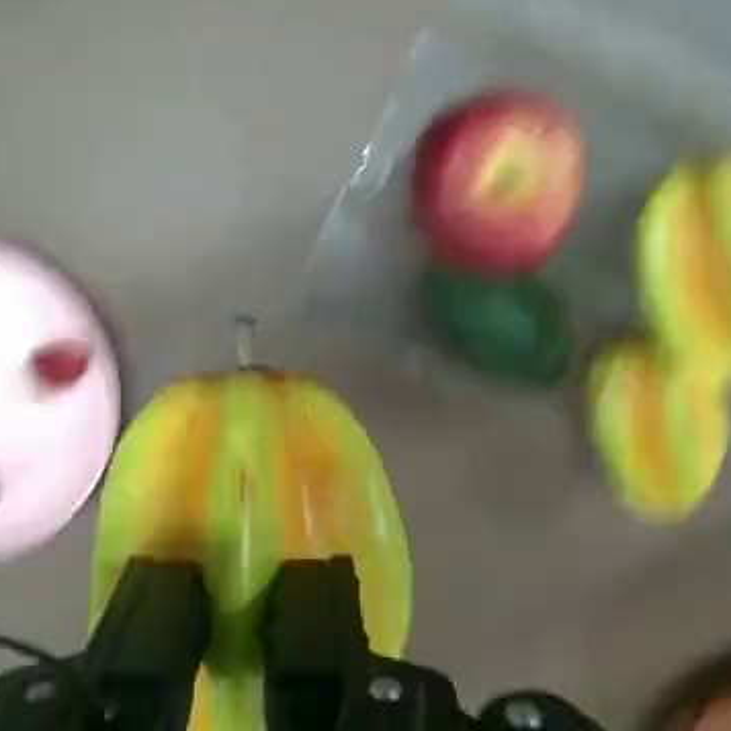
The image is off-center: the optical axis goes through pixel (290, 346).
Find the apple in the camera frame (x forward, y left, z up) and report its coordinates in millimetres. (324, -86, 77)
